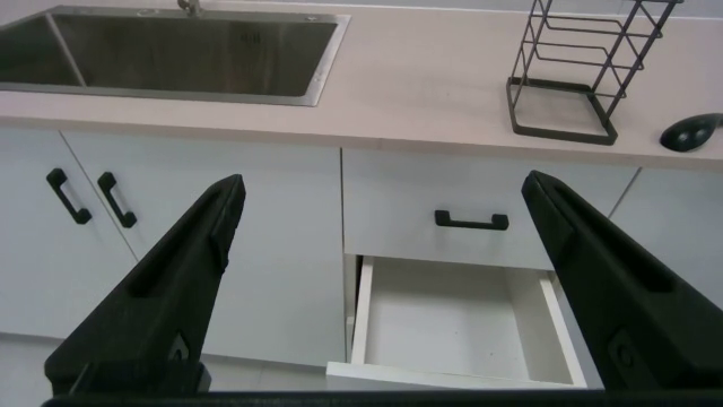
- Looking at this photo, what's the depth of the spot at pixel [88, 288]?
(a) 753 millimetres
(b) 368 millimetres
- a
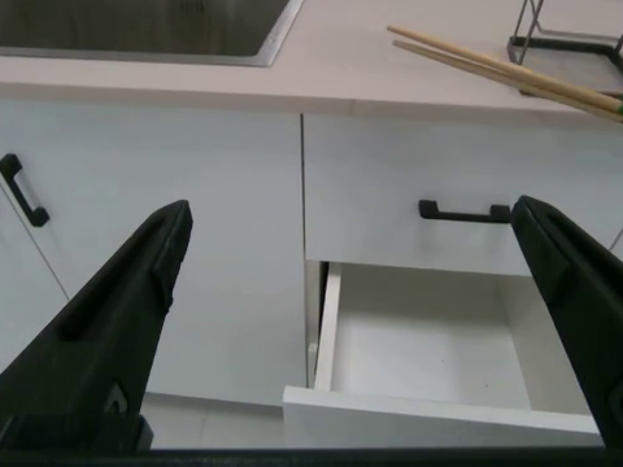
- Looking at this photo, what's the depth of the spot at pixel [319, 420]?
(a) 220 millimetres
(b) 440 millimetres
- b
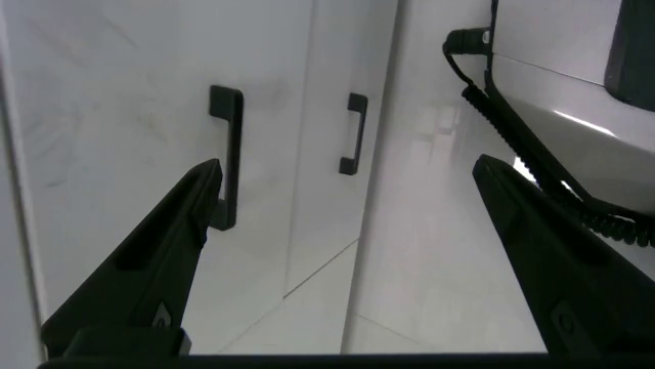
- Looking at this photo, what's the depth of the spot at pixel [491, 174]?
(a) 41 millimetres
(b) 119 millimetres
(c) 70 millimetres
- b
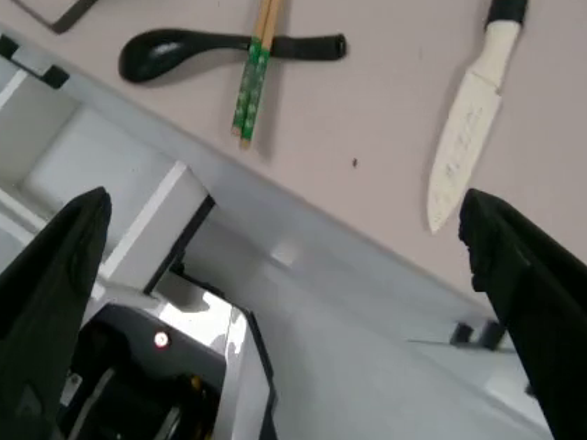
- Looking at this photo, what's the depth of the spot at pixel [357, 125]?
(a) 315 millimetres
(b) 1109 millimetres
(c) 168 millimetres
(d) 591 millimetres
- a
